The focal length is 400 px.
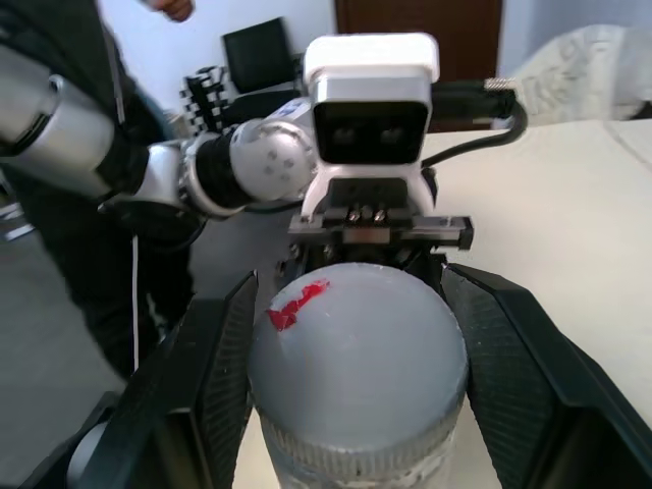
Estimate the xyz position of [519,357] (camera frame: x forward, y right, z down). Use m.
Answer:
(0.066, 0.032, 0.019)

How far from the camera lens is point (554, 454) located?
0.061 m

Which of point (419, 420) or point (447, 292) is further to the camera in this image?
point (447, 292)

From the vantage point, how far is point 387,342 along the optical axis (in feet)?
0.271

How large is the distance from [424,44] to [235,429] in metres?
0.129

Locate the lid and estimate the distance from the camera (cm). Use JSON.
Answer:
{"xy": [356, 356], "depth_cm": 8.1}

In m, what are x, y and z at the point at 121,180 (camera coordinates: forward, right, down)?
(0.309, -0.155, -0.046)

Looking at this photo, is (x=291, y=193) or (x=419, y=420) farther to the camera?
(x=291, y=193)

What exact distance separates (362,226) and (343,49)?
63 millimetres

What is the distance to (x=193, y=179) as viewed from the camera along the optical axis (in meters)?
0.322

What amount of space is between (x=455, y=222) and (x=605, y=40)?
1.260 m

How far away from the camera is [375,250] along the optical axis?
0.529ft

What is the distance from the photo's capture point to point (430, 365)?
78mm

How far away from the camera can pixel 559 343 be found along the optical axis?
0.209 feet

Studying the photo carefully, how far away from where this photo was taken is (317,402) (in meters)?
0.075

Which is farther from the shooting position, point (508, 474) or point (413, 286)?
point (413, 286)

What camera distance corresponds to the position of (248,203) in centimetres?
33.0

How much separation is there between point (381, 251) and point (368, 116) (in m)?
0.053
